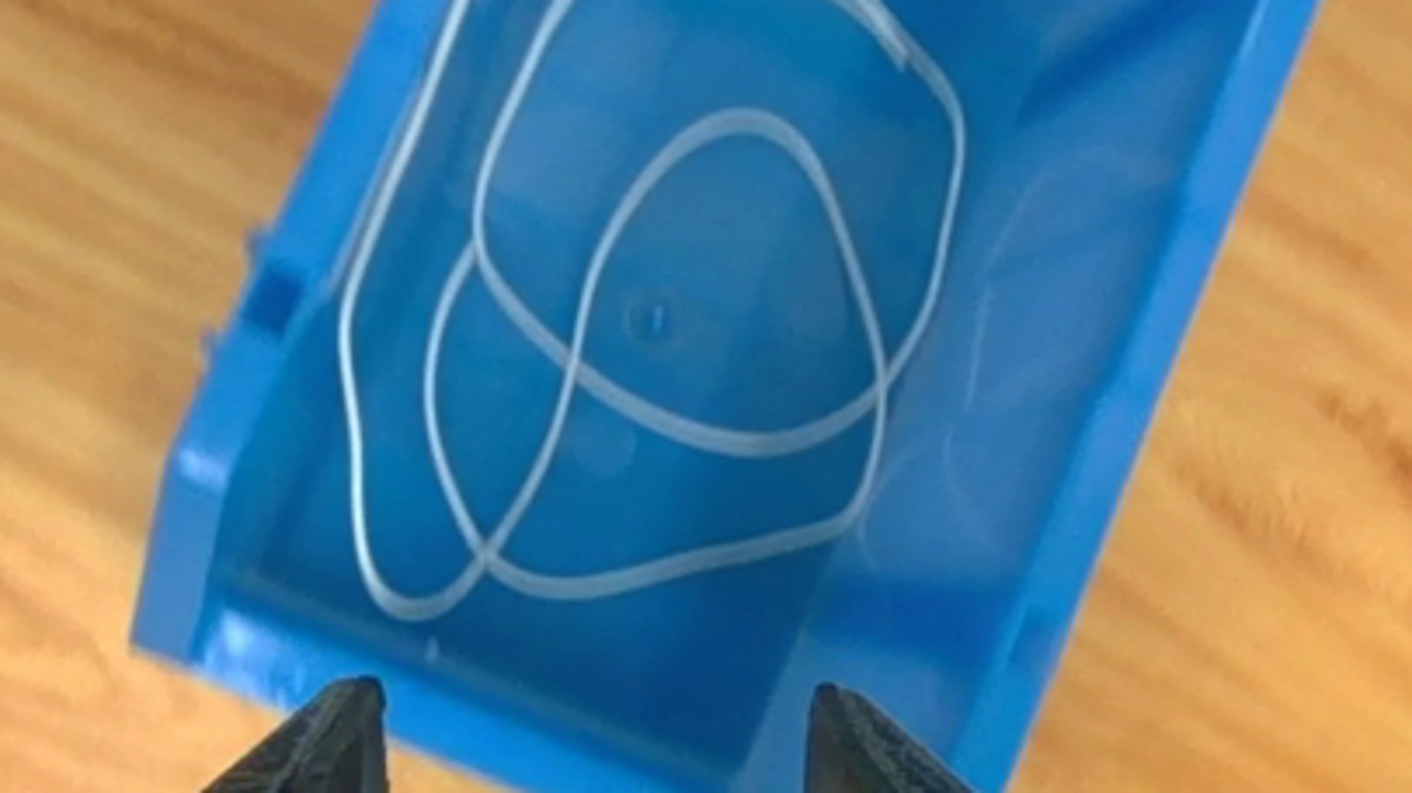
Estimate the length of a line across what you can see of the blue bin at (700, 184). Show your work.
Actual size ≈ 14.8 cm
Opposite edges: (363, 49), (1167, 371)
Size in the image = √((1167 - 363)² + (371 - 49)²) = 866 px
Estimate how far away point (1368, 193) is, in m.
0.394
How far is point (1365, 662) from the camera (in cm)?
39.3
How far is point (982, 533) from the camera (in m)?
0.289
